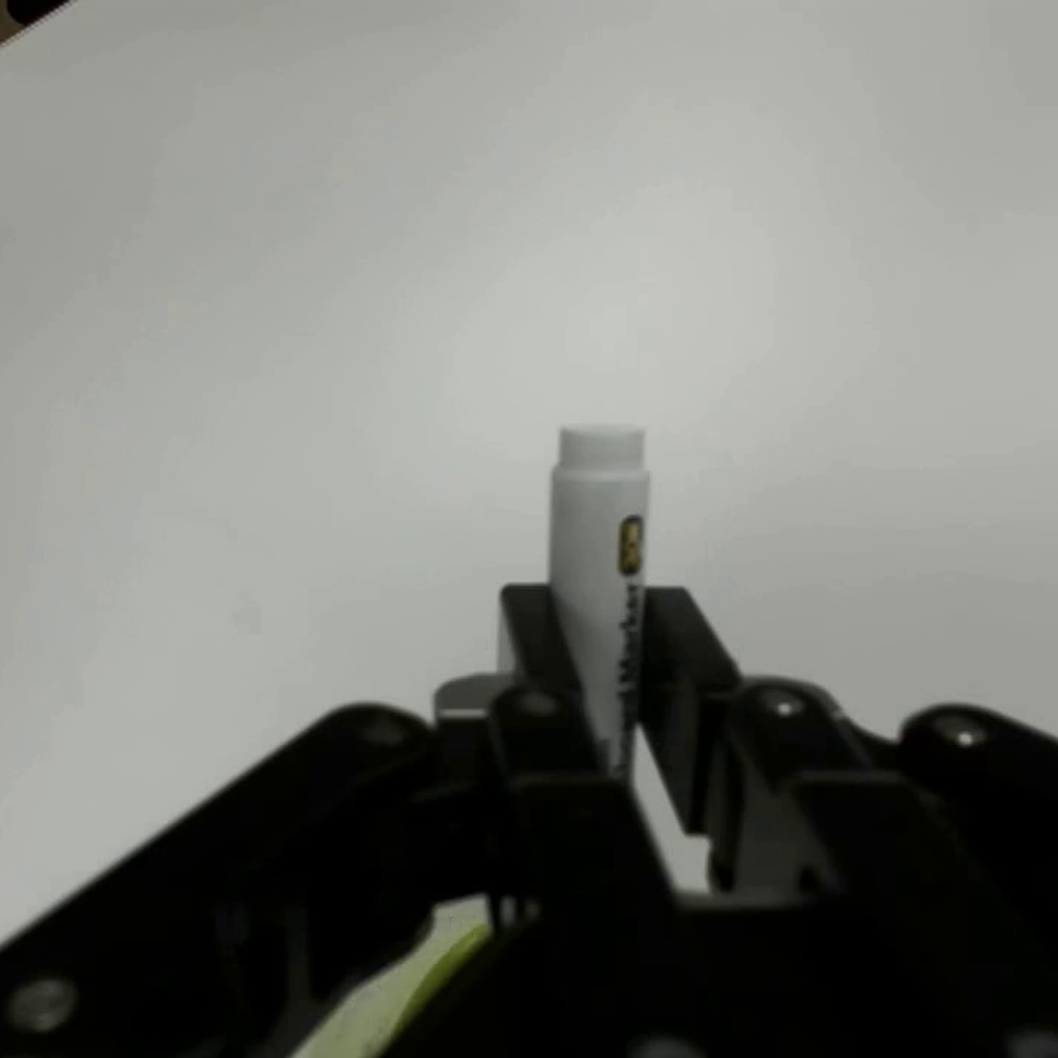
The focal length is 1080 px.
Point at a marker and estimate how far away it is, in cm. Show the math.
Pixel: (601, 479)
Edges: (553, 597), (643, 601)
Apparent span = √((643 − 553)² + (601 − 597)²) = 90 px
Physical span ≈ 1.3 cm
Distance from the camera = focal length × physical span ÷ apparent span = 1080 × 1.3 ÷ 90 = 15.6 cm
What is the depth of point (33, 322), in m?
0.335
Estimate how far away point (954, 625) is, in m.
0.366
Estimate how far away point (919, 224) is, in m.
0.437
